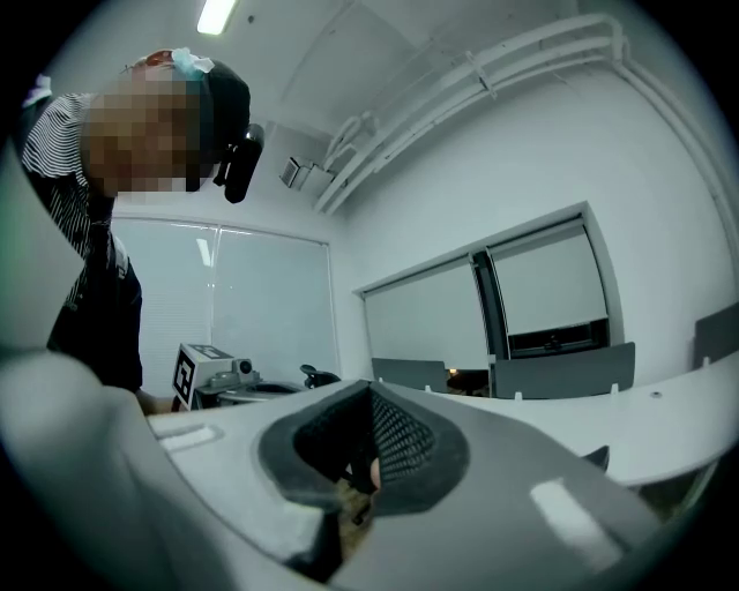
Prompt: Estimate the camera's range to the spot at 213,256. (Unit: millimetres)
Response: 1206 millimetres

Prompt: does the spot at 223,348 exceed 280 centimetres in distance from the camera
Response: nope

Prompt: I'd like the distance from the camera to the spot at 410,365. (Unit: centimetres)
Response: 137.9 centimetres

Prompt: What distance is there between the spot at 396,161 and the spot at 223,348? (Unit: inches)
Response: 97.8 inches

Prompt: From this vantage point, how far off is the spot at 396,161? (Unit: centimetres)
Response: 163.6 centimetres

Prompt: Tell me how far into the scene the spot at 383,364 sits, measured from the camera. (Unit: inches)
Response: 63.4 inches

